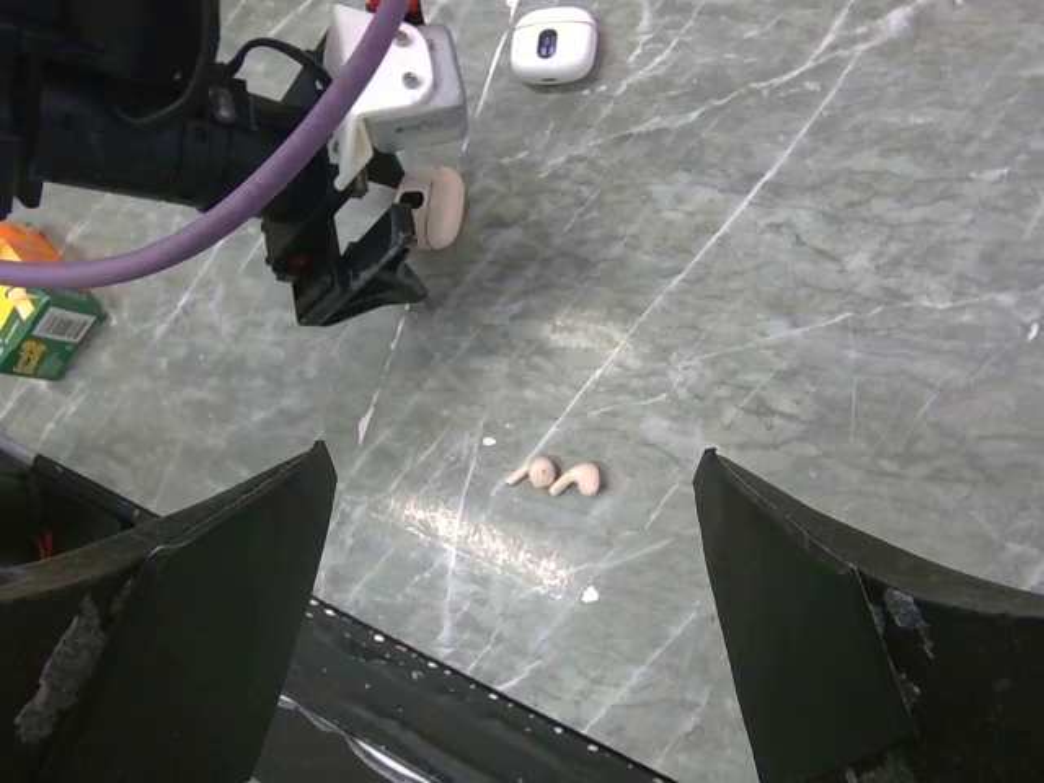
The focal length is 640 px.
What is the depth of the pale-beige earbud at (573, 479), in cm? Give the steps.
Real span ≈ 2.4 cm
Edge pixels: (557, 479), (599, 479)
Apparent span = 599 - 557 = 42 px
Distance = focal length × real span / apparent span = 640 × 2.4 / 42 = 36.6 cm
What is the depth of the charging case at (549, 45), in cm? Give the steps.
Real span ≈ 5.3 cm
Edge pixels: (511, 45), (596, 45)
Apparent span = 596 - 511 = 85 px
Distance = focal length × real span / apparent span = 640 × 5.3 / 85 = 39.9 cm
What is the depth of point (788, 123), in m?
0.364
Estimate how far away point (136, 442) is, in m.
0.474
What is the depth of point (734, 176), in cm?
36.8
